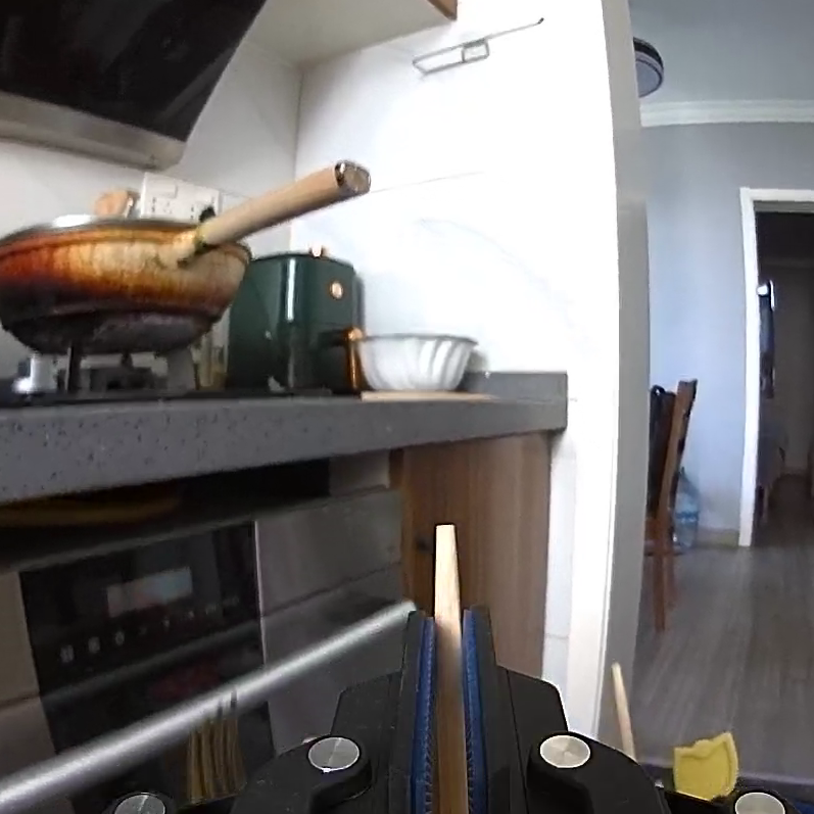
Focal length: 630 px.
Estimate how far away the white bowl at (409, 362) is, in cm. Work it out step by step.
True size ≈ 16.1 cm
Opposite edges: (361, 362), (467, 362)
Apparent size = 467 - 361 = 106 px
Distance = focal length * true size / apparent size = 630 * 16.1 / 106 = 95.7 cm
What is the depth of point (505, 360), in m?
1.021
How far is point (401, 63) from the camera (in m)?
1.049
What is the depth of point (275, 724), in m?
0.473
